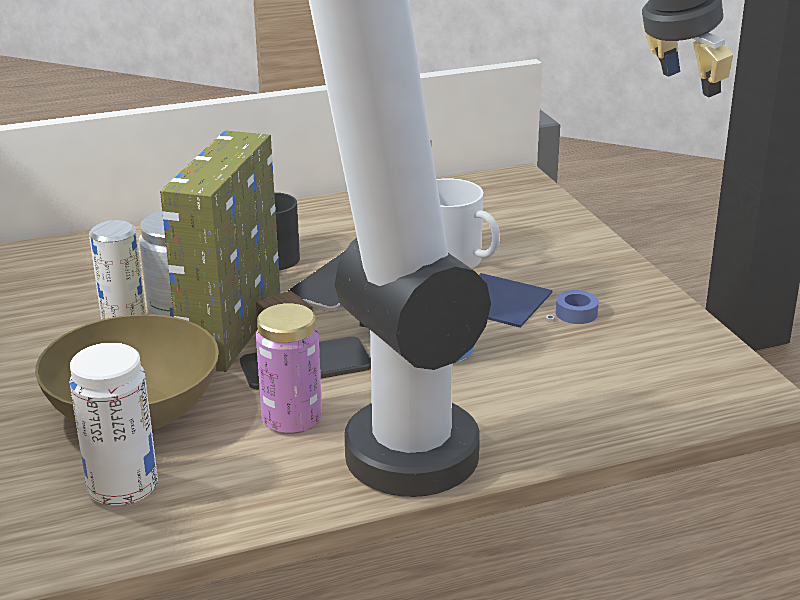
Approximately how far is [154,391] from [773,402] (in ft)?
2.216

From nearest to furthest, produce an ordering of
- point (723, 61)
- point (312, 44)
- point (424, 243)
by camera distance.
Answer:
point (424, 243) → point (723, 61) → point (312, 44)

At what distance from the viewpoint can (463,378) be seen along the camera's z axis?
1405mm

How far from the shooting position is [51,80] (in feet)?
13.943

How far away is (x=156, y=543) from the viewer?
3.805 feet

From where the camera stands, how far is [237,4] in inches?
157.83

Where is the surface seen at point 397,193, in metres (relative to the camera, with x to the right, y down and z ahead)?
(-0.002, -0.092, 1.077)

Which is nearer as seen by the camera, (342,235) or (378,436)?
(378,436)

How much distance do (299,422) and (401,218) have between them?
12.09 inches

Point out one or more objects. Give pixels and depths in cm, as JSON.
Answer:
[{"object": "can", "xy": [117, 269], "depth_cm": 143.9}]

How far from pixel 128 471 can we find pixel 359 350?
349 millimetres

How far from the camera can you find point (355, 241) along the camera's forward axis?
1.188m

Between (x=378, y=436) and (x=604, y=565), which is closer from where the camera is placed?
(x=378, y=436)

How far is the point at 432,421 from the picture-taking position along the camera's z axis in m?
1.212

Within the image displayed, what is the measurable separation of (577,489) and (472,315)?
233 millimetres

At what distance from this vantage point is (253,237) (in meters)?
1.452

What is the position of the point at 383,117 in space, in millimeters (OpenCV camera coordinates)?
(-14, -151, 1037)

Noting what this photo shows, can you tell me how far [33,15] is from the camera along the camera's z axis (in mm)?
4356
